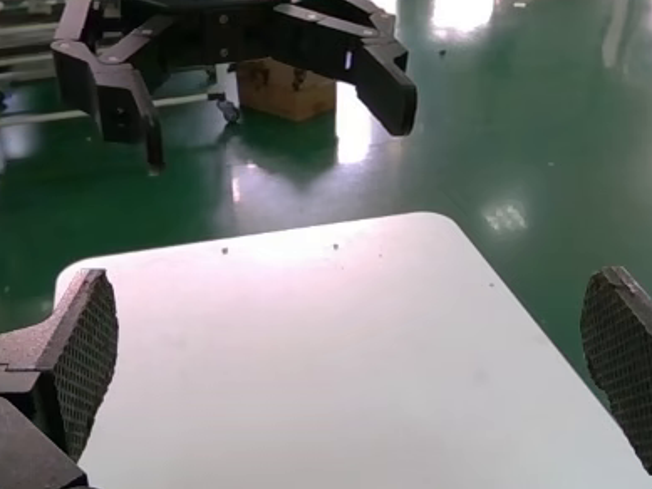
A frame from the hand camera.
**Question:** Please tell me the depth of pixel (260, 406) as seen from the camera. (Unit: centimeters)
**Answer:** 68.4 centimeters, roughly.

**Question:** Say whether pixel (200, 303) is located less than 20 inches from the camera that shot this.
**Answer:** no

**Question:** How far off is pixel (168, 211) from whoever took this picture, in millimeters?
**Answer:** Roughly 2308 millimeters.

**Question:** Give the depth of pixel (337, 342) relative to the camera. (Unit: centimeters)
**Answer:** 74.6 centimeters from the camera.

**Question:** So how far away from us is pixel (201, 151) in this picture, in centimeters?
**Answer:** Depth: 263.4 centimeters.

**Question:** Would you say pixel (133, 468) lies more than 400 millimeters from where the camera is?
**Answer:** yes

